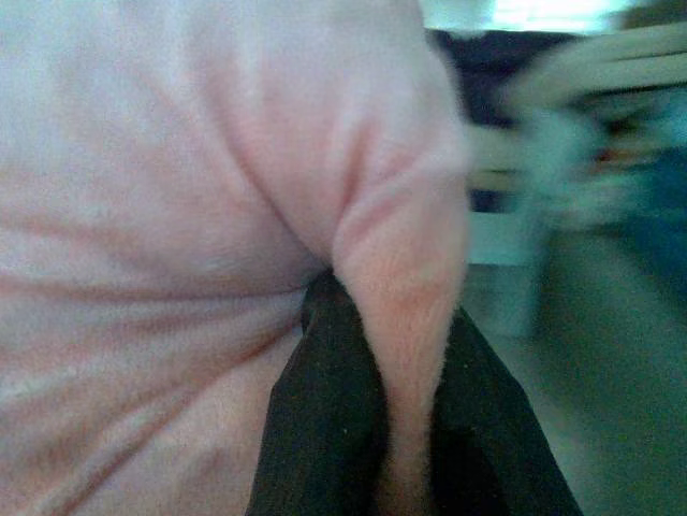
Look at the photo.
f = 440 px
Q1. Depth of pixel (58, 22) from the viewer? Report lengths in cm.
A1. 9.4 centimetres

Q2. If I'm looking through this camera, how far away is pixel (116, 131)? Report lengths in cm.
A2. 8.6 centimetres

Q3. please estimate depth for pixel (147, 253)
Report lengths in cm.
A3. 8.6 centimetres

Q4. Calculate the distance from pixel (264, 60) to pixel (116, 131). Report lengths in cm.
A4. 3.3 centimetres

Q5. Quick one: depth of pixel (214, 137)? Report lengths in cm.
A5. 8.4 centimetres

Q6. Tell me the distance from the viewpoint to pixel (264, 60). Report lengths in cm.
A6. 8.4 centimetres

